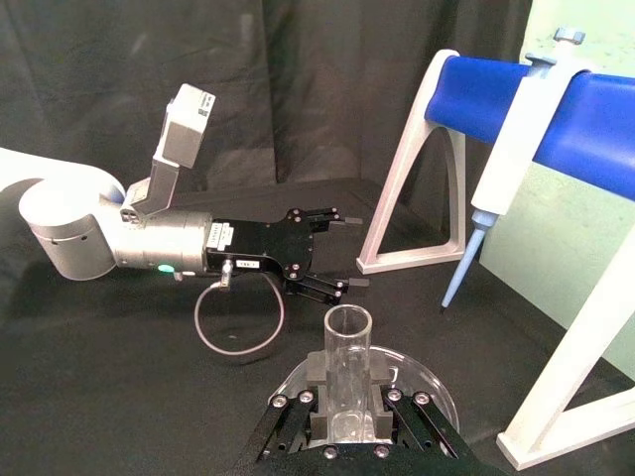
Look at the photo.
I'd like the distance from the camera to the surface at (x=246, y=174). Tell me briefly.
785 mm or so.
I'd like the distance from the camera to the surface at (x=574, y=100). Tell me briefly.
280 mm or so.
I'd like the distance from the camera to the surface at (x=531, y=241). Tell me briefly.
829 mm or so.
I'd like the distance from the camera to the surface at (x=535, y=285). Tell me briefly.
842 mm or so.
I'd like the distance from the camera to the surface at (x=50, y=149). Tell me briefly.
662 mm or so.
